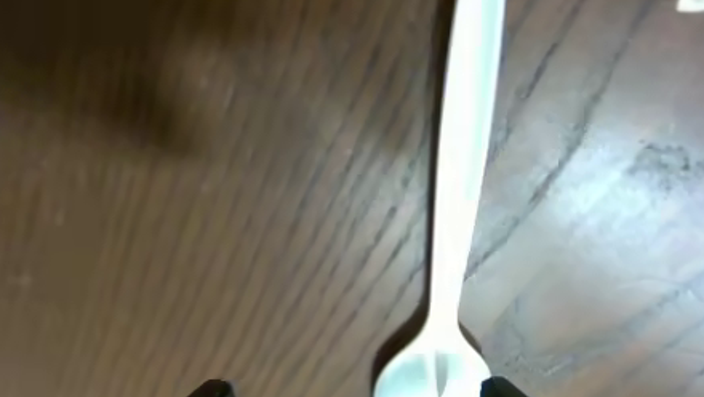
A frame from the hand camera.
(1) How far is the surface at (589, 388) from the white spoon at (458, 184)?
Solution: 9 centimetres
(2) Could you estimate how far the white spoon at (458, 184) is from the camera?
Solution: 13 centimetres
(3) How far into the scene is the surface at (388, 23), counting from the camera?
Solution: 11 centimetres
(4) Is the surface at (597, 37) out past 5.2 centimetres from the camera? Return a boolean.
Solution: true
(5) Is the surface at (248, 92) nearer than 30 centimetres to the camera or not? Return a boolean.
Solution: true
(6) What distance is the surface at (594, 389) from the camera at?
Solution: 17 centimetres
